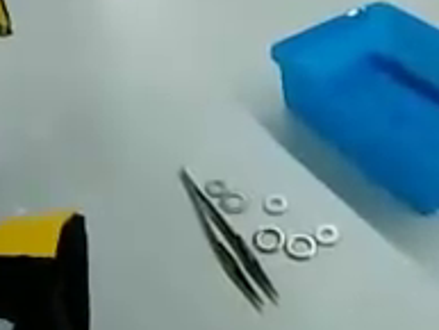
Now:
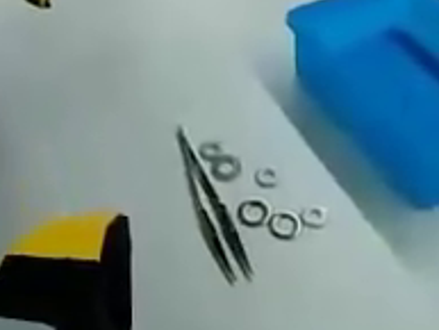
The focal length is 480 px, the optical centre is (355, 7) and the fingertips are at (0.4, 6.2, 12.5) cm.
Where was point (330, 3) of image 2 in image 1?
[311, 34]
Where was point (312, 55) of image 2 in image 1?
[300, 86]
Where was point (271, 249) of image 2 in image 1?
[291, 271]
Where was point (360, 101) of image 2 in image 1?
[352, 123]
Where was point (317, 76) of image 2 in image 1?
[307, 105]
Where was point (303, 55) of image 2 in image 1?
[291, 87]
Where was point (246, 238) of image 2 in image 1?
[266, 264]
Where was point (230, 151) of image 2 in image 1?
[235, 186]
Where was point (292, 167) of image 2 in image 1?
[297, 193]
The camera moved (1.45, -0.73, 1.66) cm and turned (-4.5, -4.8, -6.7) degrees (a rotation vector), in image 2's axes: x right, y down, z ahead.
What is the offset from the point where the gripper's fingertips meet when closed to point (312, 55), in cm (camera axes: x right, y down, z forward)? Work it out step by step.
Same point in image 1: (300, 86)
Lens distortion: small
Corrected for the turn = (300, 86) rotated by (4.5, 4.8, 6.7) degrees = (334, 43)
Disparity in x = 334 - 312 = 22 px
Pixels from centre = 334 - 355 = -21 px
Depth = (focal length × move right - pixels from centre × move ahead) / disparity = (480 × 1.45 - (-21) × 1.66) / 22 = (696 - (-34.86)) / 22 = 730.86 / 22 = 33.2 cm
Right of the camera = (x - centre x) × depth / focal length = (312 - 355) × 33.2 / 480 = -3.0 cm
Down from the camera = (y - centre y) × depth / focal length = (55 - 7) × 33.2 / 480 = 3.3 cm
Offset = (right, down, depth) - fingertips = (-3.0, 3.3, 33.2) - (0.4, 6.2, 12.5) = (-3.4, -2.9, 20.7) cm
Would closing now pinch that exact spot? no
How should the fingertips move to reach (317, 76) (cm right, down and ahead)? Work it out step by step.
Same point in image 1: (307, 105)
Lens distortion: small
Corrected for the turn = (307, 105) rotated by (4.5, 4.8, 6.7) degrees = (339, 62)
Disparity in x = 339 - 317 = 22 px
Pixels from centre = 339 - 355 = -16 px
Depth = (focal length × move right - pixels from centre × move ahead) / disparity = (480 × 1.45 - (-16) × 1.66) / 22 = (696 - (-26.56)) / 22 = 722.56 / 22 = 32.8 cm
Right of the camera = (x - centre x) × depth / focal length = (317 - 355) × 32.8 / 480 = -2.6 cm
Down from the camera = (y - centre y) × depth / focal length = (76 - 7) × 32.8 / 480 = 4.7 cm
Offset = (right, down, depth) - fingertips = (-2.6, 4.7, 32.8) - (0.4, 6.2, 12.5) = (-3.0, -1.5, 20.3) cm
Would closing now pinch that exact spot? no
